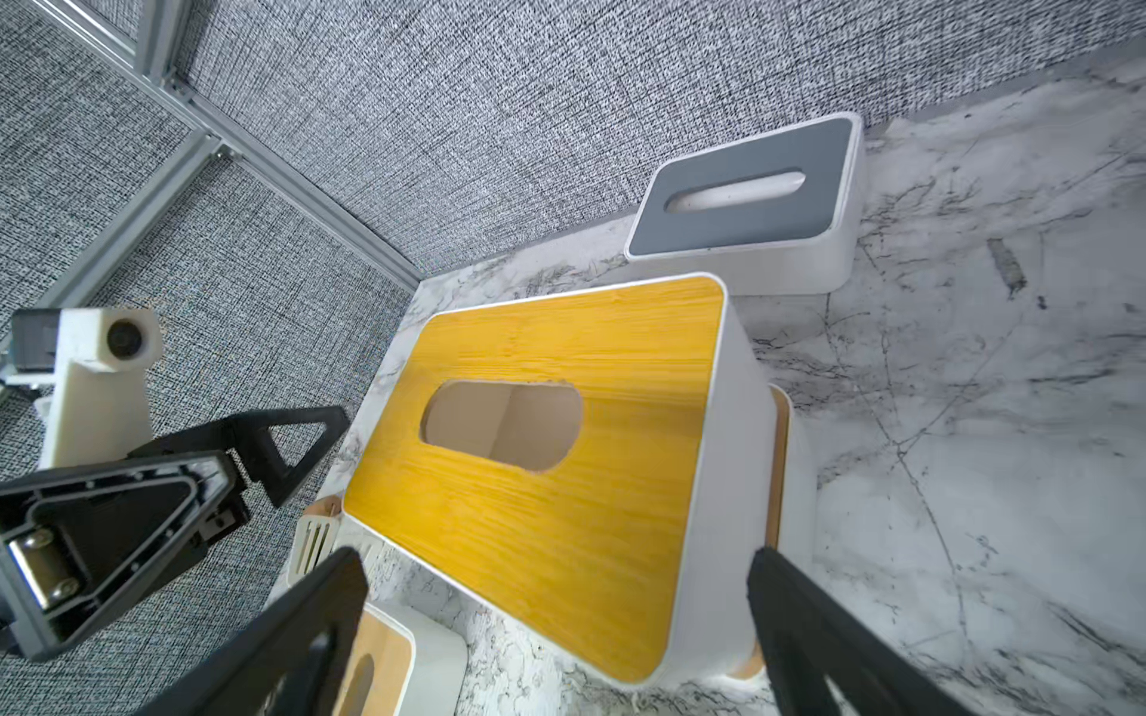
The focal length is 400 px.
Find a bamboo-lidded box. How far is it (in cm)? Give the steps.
Position in the image: (567, 463)
Edges: (542, 636), (577, 291)
Apparent size = √((577 - 542)² + (636 - 291)²) = 347 px
True size ≈ 12.6 cm
Depth = focal length × true size / apparent size = 400 × 12.6 / 347 = 14.5 cm
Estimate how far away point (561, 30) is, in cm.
41.0
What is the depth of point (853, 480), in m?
0.253
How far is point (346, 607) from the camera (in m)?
0.088
